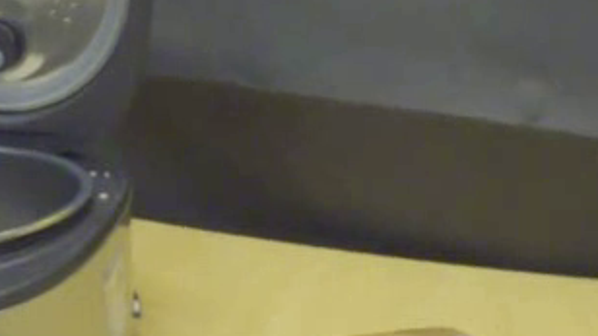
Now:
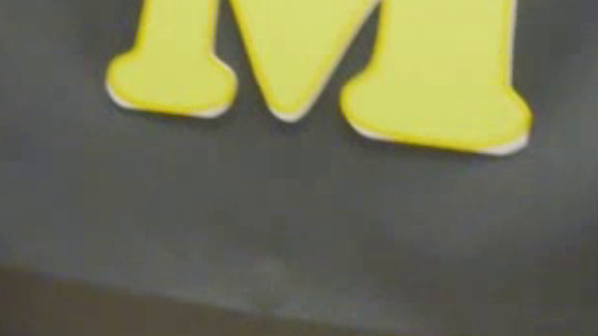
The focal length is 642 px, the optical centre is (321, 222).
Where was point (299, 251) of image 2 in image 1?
[563, 75]
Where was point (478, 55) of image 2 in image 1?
out of view
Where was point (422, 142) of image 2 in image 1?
out of view
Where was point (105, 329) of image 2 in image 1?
[388, 146]
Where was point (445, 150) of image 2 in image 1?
out of view
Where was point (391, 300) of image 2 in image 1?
out of view
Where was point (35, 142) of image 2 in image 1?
out of view
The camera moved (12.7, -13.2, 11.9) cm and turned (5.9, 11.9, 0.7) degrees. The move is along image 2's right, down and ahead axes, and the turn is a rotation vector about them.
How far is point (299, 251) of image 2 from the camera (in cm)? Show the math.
Same point in image 1: (563, 75)
Lens distortion: too large to triangulate
Depth ≈ 52.8 cm
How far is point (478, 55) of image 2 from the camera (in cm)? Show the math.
Same point in image 1: out of view, so can't triangulate
Depth ≈ 48.2 cm
